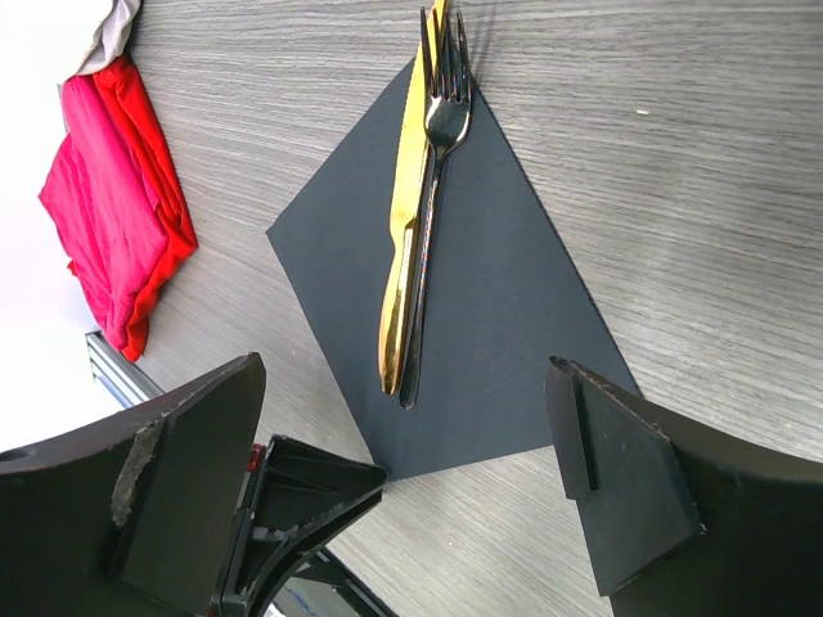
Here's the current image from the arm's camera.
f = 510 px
- Horizontally in the image, which side of the darker fork at (439,142) is the gripper on?
- left
- Camera directions only: what left/right, up/down and forward/back move takes the darker fork at (439,142) to the gold knife at (404,232)? (in metres) A rough figure will do.
- left: 0.02 m, down: 0.04 m, forward: 0.03 m
